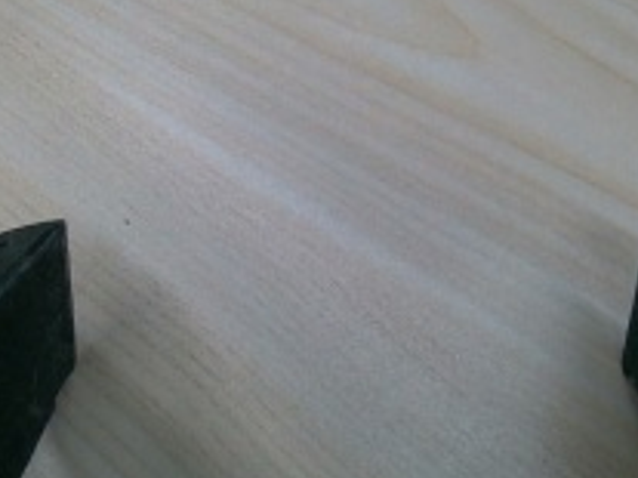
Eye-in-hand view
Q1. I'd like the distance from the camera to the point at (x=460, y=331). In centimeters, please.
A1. ~10.6 cm

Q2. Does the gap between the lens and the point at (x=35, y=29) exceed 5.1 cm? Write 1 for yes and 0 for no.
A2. 1

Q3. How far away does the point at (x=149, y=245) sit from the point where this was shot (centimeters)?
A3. ~11.0 cm

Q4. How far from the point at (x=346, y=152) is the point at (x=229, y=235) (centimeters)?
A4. ~2.6 cm

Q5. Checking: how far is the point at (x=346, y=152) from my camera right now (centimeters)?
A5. ~11.9 cm

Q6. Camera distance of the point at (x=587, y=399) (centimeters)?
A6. ~10.3 cm

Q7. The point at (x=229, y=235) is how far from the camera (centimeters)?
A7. ~11.1 cm

